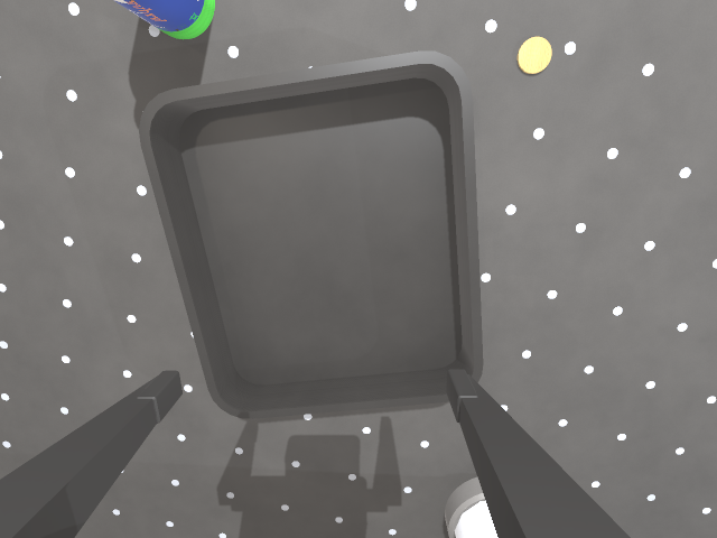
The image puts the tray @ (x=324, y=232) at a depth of 0.273 m.
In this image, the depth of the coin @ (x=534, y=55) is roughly 0.237 m.
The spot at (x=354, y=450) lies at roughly 0.331 m from the camera.
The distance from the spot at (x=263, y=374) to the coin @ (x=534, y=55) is 0.311 m.
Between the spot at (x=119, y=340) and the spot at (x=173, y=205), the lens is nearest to the spot at (x=173, y=205).
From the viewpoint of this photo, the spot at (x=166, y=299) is 0.296 m away.
